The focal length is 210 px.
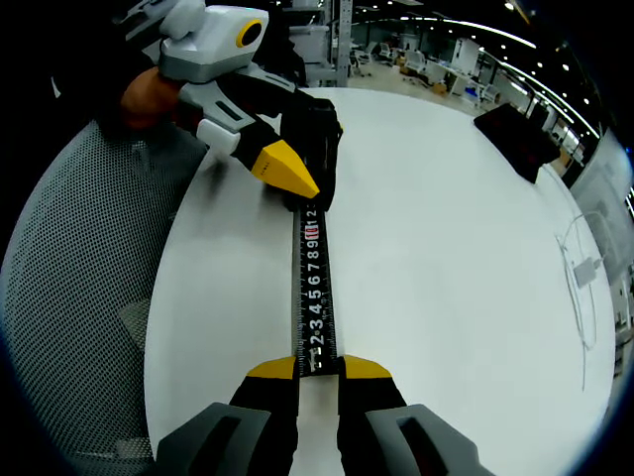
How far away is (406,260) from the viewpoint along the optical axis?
0.536 feet

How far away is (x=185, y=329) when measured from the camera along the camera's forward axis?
13.2 cm

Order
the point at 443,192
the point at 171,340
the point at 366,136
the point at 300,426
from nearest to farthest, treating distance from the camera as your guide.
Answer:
the point at 300,426 < the point at 171,340 < the point at 443,192 < the point at 366,136

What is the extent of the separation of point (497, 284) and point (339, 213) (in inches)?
6.98

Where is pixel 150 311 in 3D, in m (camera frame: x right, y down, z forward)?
(-0.149, 0.053, 0.136)

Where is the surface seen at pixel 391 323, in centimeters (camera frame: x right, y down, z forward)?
(5.2, 5.1, 13.8)

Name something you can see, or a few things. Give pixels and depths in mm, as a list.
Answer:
- numbered blade (314, 289): 123 mm
- case (312, 135): 144 mm

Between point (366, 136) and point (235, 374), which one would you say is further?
point (366, 136)

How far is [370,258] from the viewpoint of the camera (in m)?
0.164

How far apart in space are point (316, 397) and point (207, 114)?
20.3 cm

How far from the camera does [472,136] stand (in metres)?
0.310

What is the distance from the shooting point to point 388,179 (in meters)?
0.211

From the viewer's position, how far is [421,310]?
14.2cm

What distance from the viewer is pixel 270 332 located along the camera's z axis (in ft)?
0.444

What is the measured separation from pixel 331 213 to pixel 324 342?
11.5 cm

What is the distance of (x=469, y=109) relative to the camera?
7.108 feet

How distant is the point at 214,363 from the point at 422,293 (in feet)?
0.543

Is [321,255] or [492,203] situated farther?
[492,203]
